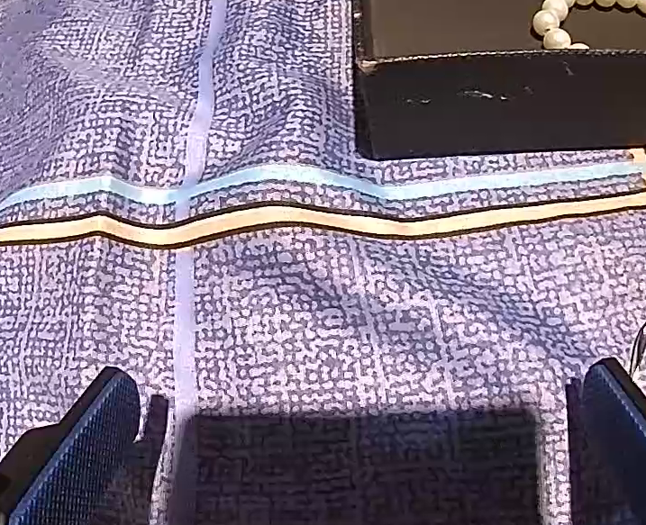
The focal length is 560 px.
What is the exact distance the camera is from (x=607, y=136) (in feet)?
0.49

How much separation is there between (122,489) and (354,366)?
2.78 inches

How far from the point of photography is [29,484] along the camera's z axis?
73 millimetres

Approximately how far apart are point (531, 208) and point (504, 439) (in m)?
0.07

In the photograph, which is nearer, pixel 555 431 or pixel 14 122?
pixel 555 431

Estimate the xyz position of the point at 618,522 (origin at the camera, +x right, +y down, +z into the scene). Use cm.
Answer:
(7.0, 6.6, 11.1)

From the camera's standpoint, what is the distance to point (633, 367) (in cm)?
12.7

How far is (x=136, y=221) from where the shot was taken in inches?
6.32

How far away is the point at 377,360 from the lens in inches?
5.42

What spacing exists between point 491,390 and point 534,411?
0.01m

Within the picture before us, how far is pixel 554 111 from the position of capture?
0.460 feet

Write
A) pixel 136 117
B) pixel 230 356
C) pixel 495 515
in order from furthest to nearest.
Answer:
1. pixel 136 117
2. pixel 230 356
3. pixel 495 515

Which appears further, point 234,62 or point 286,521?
point 234,62

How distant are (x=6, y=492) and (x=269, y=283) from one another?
91mm

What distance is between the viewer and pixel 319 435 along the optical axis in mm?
132

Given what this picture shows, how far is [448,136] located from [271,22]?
85 mm

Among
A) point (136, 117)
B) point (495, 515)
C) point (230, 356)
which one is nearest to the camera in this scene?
point (495, 515)

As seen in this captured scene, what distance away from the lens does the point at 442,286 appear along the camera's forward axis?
143 millimetres

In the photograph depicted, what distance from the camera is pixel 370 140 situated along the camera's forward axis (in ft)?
0.52

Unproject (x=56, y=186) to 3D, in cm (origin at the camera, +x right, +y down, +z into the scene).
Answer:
(-8.7, -2.3, 16.4)

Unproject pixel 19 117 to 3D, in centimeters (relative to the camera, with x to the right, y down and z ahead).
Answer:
(-12.3, -5.5, 19.3)

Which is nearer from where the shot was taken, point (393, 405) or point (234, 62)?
point (393, 405)

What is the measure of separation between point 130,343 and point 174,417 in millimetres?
25
